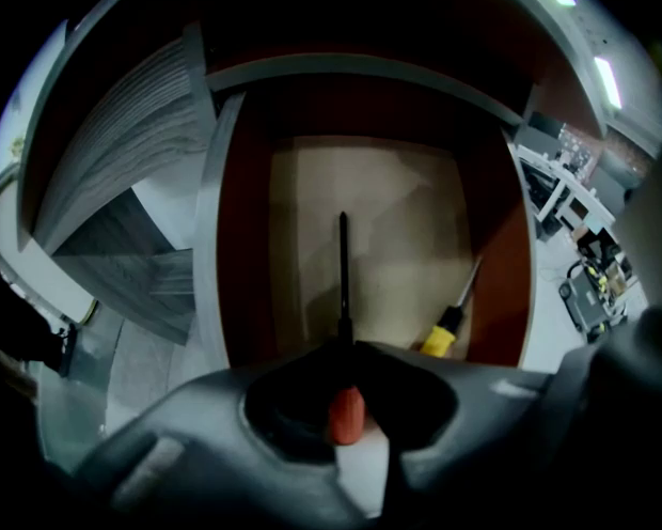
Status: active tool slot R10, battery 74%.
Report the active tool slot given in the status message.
The active tool slot is R10.

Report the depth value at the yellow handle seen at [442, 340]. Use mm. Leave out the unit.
100

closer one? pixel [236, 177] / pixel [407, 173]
pixel [236, 177]

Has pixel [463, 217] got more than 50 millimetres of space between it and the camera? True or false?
True.

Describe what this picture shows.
A gripper holds a screwdriver with a dark shaft over an open wooden drawer, where another screwdriver with a yellow and black handle lies, with a cluttered room in the background.

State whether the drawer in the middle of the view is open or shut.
Open.

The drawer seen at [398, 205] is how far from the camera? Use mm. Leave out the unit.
106

